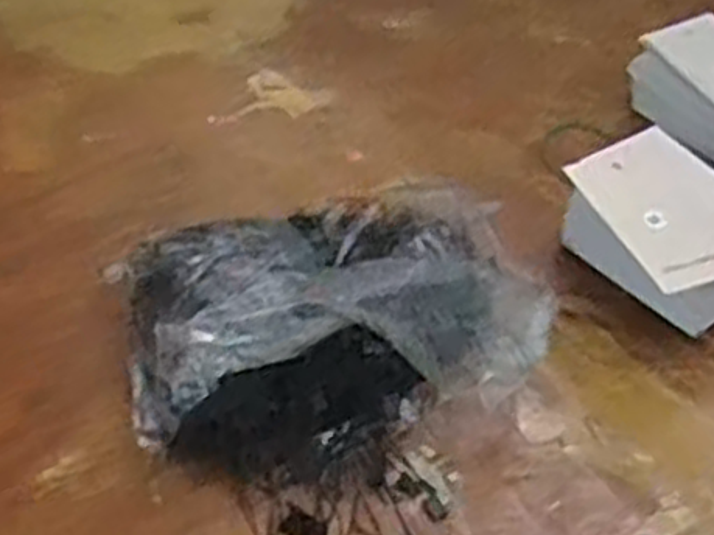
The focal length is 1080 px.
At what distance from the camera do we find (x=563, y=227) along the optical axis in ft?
1.775

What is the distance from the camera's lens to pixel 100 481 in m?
0.418

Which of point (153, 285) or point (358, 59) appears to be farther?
point (358, 59)

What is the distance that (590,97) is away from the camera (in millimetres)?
630

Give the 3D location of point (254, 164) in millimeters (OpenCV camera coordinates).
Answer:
(-55, -55, 570)

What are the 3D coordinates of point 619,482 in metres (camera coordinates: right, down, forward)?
(0.105, 0.086, 0.439)

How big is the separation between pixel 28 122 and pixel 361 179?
18.1cm

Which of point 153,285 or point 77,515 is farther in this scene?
point 153,285

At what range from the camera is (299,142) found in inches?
22.98

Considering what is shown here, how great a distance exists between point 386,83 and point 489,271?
0.600ft

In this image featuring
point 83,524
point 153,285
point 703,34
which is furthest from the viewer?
point 703,34

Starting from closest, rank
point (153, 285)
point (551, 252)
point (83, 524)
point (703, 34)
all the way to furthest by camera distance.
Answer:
1. point (83, 524)
2. point (153, 285)
3. point (551, 252)
4. point (703, 34)

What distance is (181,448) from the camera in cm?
42.2

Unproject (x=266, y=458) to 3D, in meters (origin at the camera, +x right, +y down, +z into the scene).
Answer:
(-0.036, 0.076, 0.428)

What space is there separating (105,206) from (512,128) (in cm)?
23.5

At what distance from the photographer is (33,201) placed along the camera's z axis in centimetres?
52.6

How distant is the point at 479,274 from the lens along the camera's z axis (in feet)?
1.610

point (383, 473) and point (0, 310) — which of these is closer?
point (383, 473)

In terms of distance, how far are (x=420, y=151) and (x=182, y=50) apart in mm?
162

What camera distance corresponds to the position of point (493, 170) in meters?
0.580

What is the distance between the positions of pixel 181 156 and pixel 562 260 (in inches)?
8.05

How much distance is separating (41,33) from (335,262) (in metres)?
0.282

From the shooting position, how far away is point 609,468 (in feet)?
1.454
